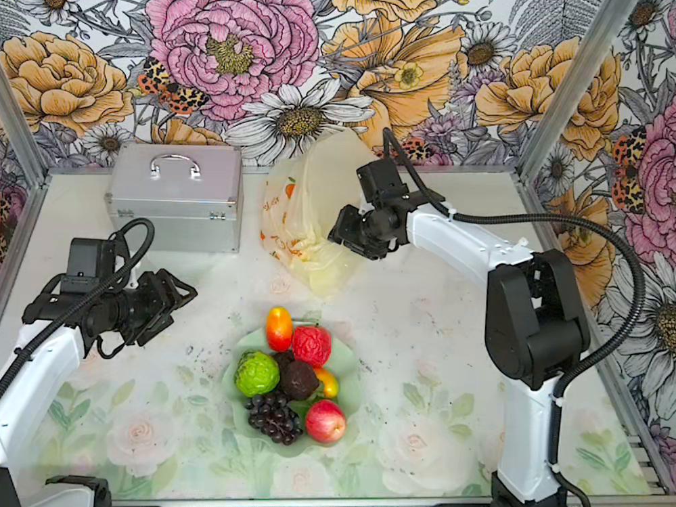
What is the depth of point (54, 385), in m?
0.532
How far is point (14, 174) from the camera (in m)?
1.188
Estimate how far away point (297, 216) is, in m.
1.049
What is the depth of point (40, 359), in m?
0.528
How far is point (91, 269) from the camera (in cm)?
65.6
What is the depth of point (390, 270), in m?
1.057
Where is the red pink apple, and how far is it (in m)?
(324, 417), 0.765 m
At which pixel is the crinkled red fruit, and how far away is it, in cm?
(311, 344), 85.1 cm
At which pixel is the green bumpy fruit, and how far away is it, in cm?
(256, 371), 80.7 cm
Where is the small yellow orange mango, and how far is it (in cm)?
(329, 384), 84.4 cm
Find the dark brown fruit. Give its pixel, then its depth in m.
(299, 381), 0.804 m
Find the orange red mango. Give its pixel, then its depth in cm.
(279, 319), 87.0 cm
